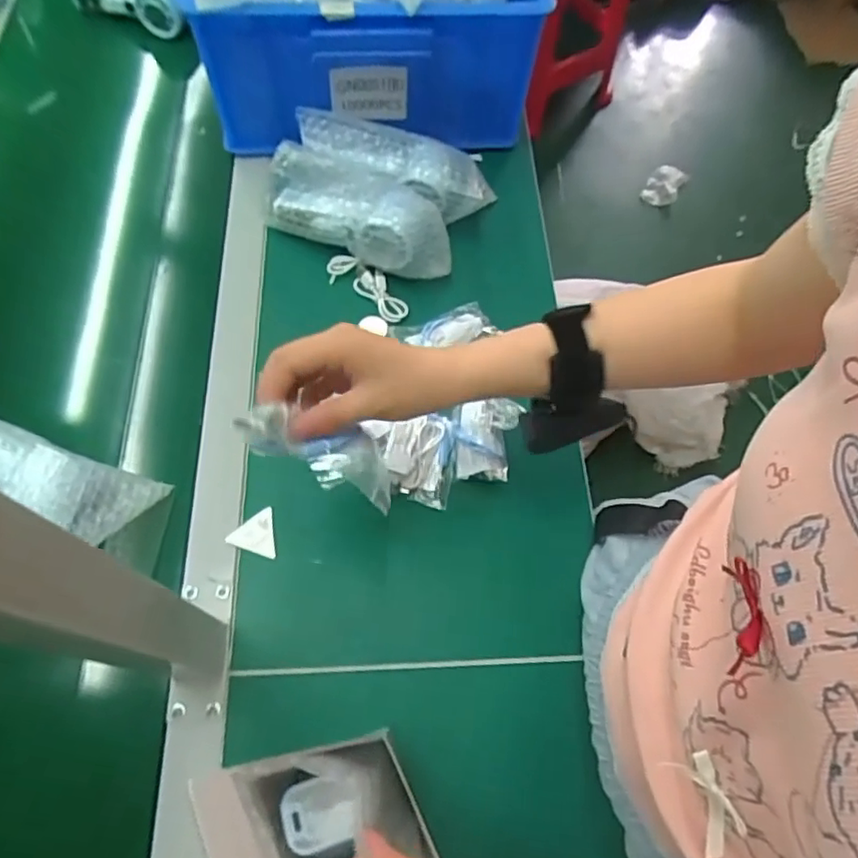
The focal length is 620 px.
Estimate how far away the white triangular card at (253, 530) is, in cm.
51.3
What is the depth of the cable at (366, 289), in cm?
61.5
